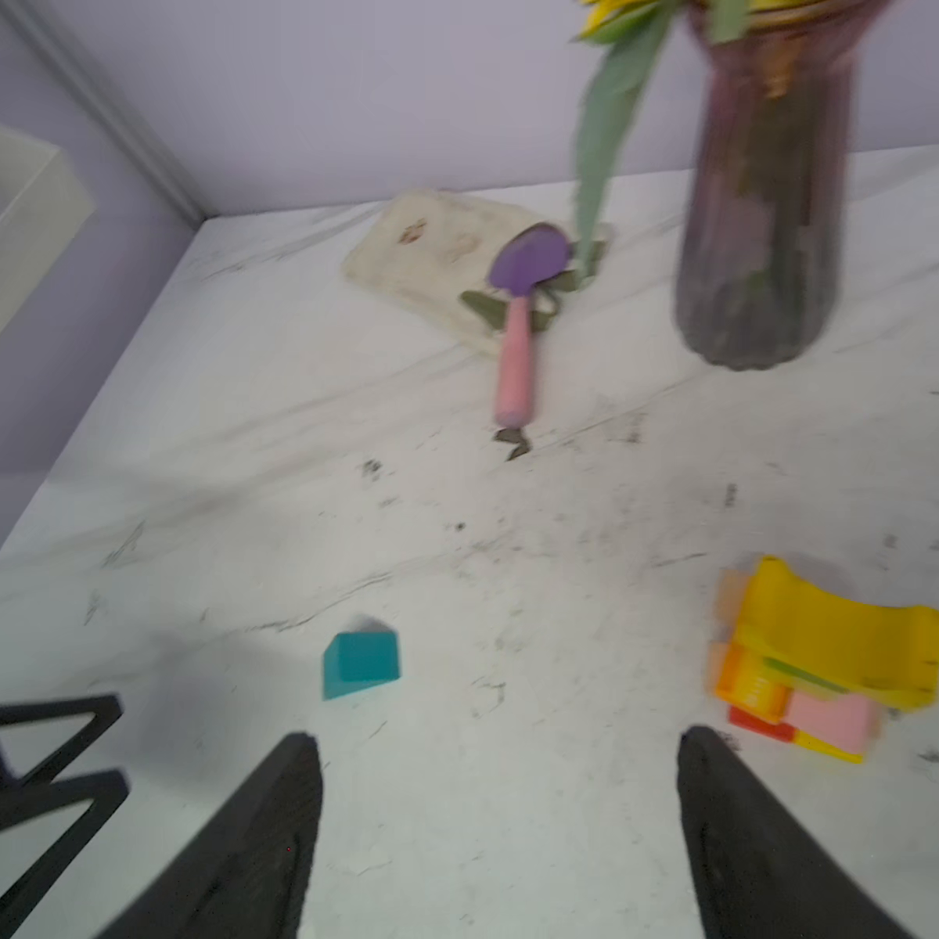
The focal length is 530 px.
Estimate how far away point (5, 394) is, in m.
0.565
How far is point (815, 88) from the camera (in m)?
0.228
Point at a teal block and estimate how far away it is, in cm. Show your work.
Pixel: (361, 660)
Edges: (323, 666), (398, 664)
Span in the image = √((398 - 323)² + (666 - 664)²) = 75 px
Physical span ≈ 4.8 cm
Distance = focal length × physical span / span in the image = 530 × 4.8 / 75 = 33.9 cm
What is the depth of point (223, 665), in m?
0.392
